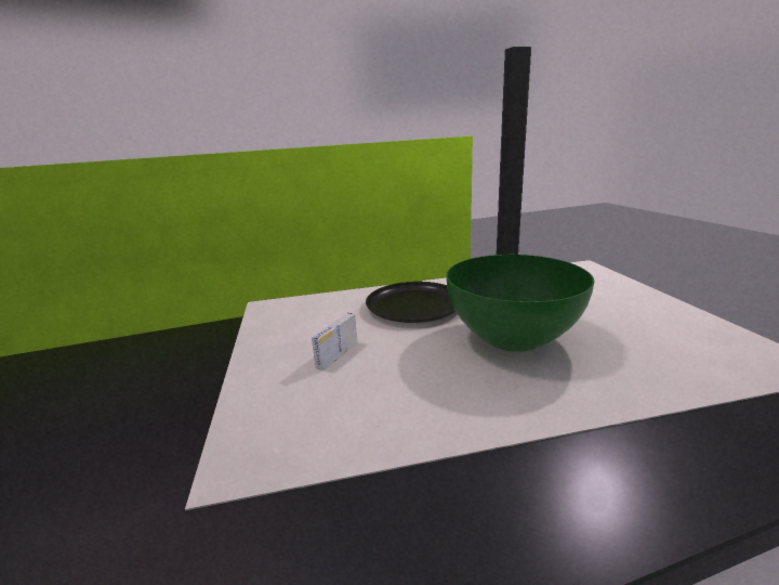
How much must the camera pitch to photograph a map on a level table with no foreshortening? 68 degrees.
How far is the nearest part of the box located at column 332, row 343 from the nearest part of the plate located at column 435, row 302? 2.3 inches.
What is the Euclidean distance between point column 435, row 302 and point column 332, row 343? 8.1 inches.
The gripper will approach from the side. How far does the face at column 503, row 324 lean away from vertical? 19 degrees.
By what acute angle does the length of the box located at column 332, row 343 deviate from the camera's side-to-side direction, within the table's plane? 61 degrees.
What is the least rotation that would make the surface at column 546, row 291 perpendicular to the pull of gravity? 61 degrees.
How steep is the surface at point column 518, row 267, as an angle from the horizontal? 81 degrees.
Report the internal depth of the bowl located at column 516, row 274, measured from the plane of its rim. 3.1 inches.
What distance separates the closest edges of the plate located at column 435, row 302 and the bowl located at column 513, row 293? 1.3 inches.
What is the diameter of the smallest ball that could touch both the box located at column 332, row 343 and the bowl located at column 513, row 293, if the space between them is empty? 4.6 inches.
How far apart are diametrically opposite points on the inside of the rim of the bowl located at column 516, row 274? 6.3 inches.
